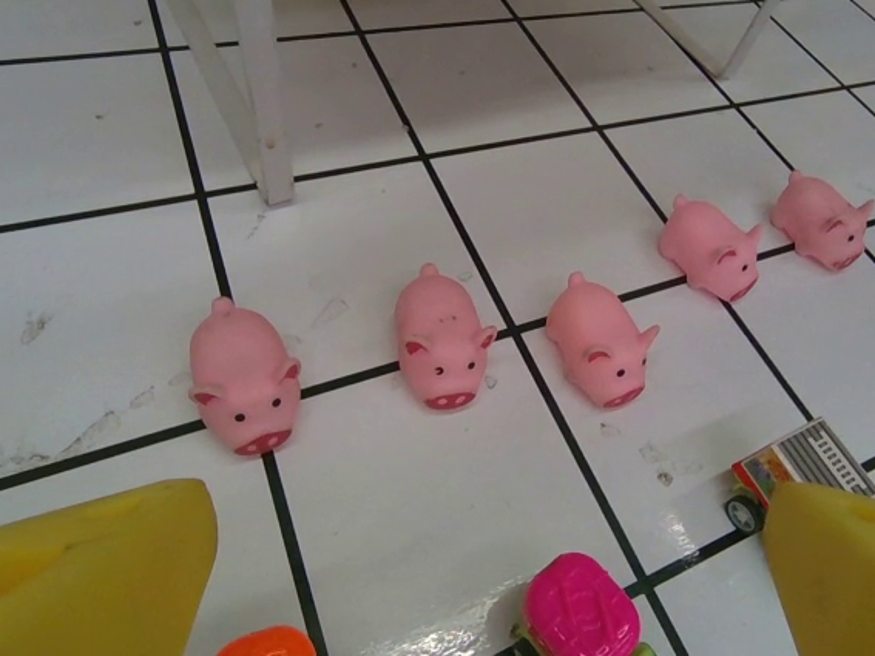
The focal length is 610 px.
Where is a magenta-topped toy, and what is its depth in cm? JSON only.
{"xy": [582, 613], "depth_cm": 15.7}
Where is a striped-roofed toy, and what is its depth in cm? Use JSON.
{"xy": [793, 459], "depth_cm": 19.1}
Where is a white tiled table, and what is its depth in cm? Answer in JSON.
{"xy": [114, 116], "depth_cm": 26.8}
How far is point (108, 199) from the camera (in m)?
0.24
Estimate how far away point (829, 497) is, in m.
0.08
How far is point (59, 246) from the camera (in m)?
0.23
